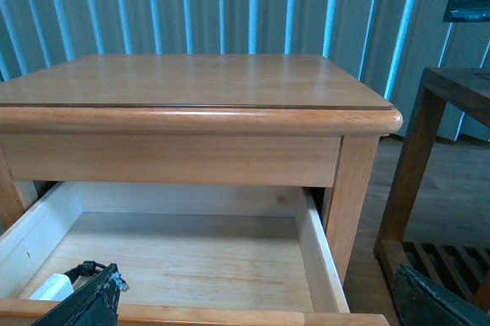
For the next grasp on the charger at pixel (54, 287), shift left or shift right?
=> Left
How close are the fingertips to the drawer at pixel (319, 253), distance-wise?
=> 25.2 cm
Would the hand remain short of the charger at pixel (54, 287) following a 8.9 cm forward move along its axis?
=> Yes
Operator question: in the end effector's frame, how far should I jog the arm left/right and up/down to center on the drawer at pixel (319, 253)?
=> Right by 8.8 cm, down by 14.6 cm
